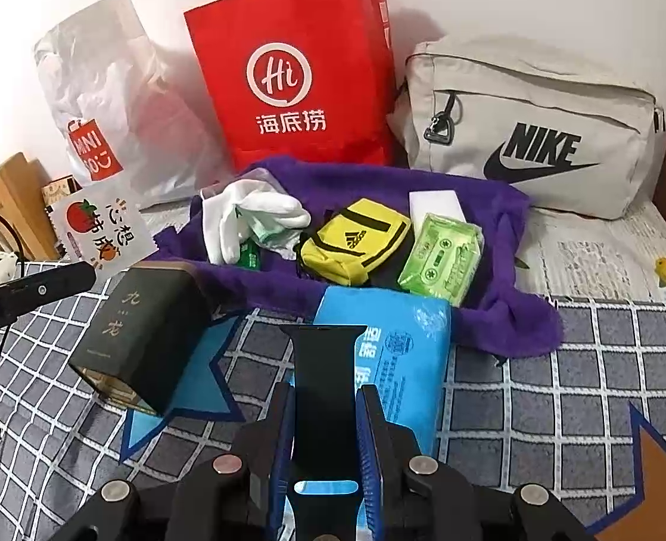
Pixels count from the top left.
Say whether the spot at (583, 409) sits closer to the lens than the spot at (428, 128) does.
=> yes
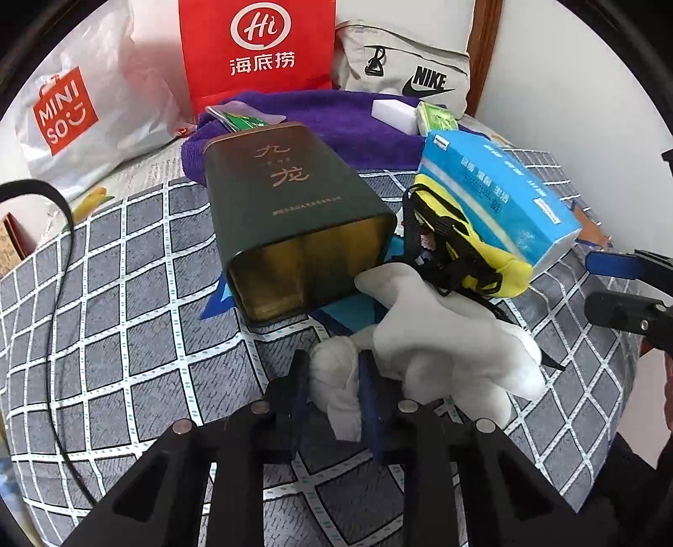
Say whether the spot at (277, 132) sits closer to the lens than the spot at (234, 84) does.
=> yes
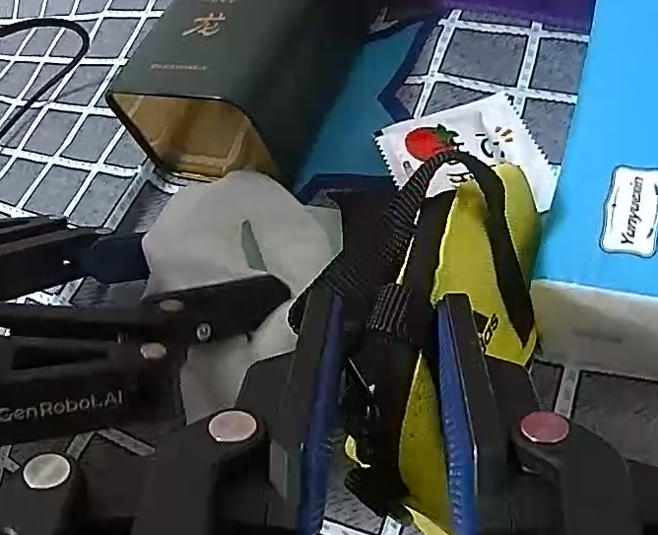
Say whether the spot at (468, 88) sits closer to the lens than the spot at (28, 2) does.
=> yes
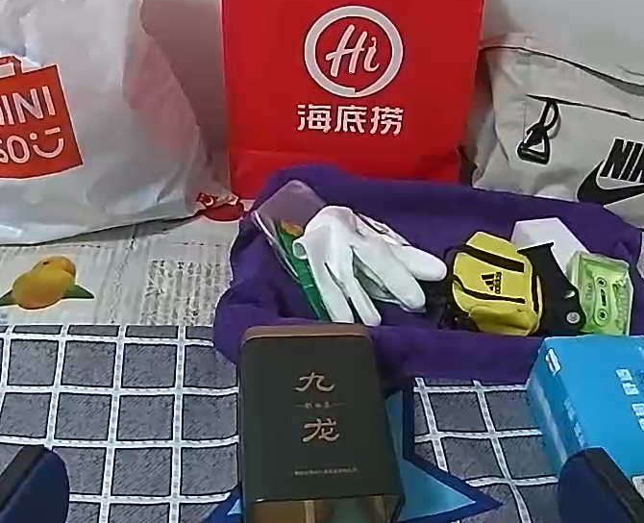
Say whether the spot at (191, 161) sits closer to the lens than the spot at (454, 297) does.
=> no
